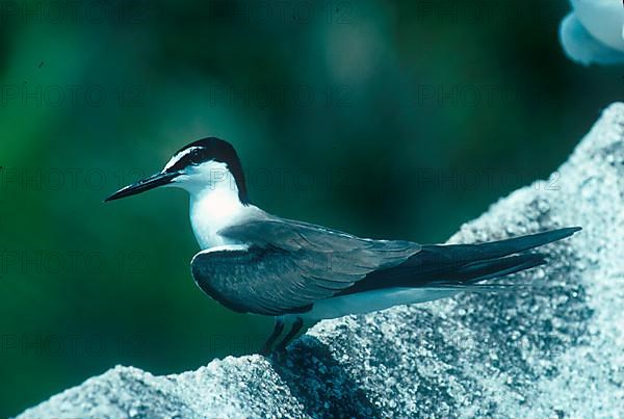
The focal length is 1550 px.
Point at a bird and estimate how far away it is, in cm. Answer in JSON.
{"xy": [313, 254], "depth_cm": 114.7}
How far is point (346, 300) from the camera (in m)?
1.141
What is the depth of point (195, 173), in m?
1.197
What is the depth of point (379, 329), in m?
1.237
